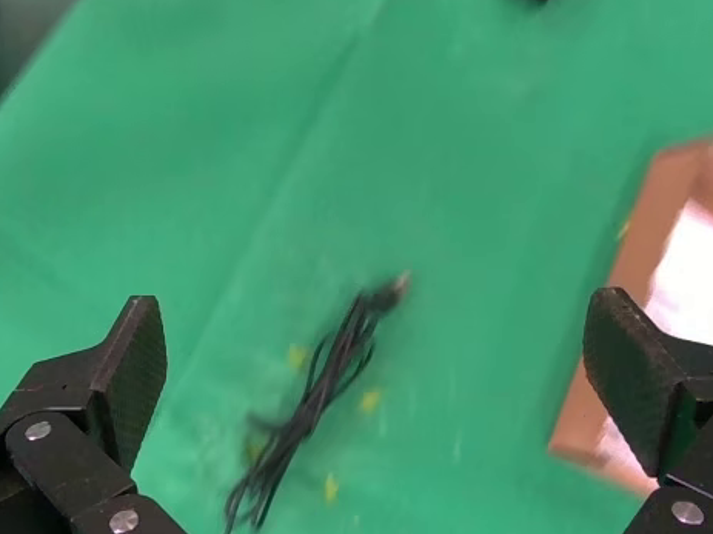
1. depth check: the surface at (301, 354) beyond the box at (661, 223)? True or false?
False.
